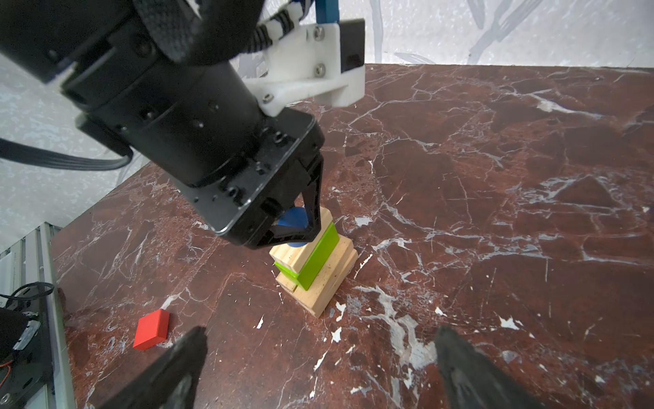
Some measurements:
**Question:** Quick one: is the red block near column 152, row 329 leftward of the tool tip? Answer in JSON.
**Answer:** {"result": true}

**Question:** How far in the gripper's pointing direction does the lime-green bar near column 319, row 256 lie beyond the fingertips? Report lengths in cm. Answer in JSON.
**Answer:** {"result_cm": 11}

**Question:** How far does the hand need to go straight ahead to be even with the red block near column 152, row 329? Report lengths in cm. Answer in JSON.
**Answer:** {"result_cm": 11}

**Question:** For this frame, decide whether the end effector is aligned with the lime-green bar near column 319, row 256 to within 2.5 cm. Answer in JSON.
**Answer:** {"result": false}

